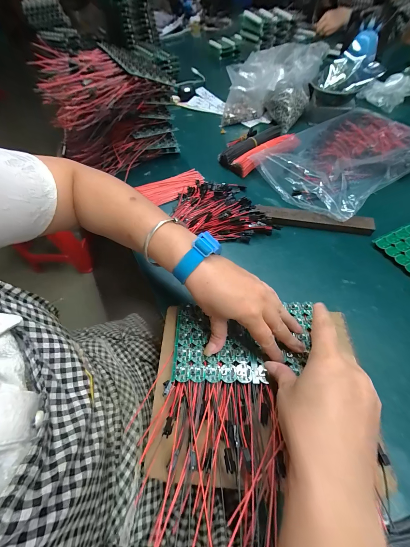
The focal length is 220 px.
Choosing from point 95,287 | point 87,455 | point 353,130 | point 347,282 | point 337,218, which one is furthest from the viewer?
point 95,287

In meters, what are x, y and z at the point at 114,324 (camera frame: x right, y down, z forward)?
(-0.186, 0.105, 0.458)

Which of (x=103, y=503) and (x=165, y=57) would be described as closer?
(x=103, y=503)

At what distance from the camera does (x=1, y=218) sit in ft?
0.713

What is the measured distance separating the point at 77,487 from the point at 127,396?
5.55 inches

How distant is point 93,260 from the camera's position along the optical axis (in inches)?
48.54

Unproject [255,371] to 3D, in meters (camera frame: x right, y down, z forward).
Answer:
(0.061, 0.119, 0.269)

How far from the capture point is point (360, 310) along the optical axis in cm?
32.2

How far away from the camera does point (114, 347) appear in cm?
38.6

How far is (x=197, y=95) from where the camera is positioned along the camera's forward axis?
764 millimetres

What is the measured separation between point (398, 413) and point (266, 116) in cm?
77.9

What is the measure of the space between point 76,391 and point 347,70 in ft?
3.070

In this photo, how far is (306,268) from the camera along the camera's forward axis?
371 millimetres

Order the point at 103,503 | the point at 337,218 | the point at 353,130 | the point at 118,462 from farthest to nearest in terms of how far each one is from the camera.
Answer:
the point at 353,130, the point at 337,218, the point at 118,462, the point at 103,503

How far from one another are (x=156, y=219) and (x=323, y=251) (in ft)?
0.951

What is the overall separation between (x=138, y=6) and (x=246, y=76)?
2.254ft

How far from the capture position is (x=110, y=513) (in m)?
0.251

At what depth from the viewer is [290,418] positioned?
6.81 inches

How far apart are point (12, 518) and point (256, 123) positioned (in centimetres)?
84.2

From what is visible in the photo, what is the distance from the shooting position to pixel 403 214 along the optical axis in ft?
1.500

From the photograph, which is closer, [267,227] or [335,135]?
[267,227]

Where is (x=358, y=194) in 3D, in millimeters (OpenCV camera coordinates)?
(287, -147, 414)

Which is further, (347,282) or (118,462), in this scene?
(347,282)
